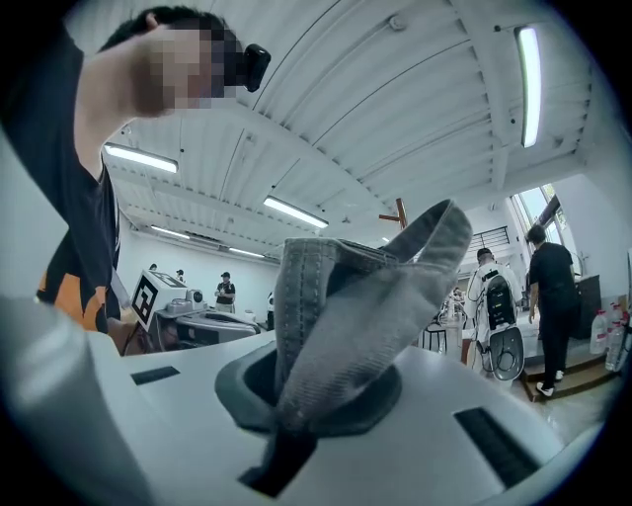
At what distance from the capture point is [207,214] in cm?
307.4

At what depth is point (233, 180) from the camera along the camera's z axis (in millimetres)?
2047

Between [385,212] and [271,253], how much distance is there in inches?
142.67

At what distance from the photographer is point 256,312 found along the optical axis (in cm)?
483.4

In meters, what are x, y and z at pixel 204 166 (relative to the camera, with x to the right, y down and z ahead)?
(-1.628, -1.221, 1.711)

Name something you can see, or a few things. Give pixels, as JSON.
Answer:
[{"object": "cap", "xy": [347, 317]}]

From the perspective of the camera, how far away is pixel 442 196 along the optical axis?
78.21 inches

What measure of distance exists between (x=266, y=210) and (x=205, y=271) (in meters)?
3.160

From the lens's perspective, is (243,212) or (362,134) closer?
(362,134)

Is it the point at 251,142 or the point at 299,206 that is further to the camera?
the point at 299,206

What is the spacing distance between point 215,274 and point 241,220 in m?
2.257

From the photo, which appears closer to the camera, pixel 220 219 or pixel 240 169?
pixel 240 169

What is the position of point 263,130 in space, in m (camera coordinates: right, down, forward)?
(-0.530, -1.190, 1.209)

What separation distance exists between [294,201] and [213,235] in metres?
2.998

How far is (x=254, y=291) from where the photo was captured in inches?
189.09

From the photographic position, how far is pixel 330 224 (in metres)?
3.373

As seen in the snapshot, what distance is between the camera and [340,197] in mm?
2395

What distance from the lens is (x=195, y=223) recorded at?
3.546m
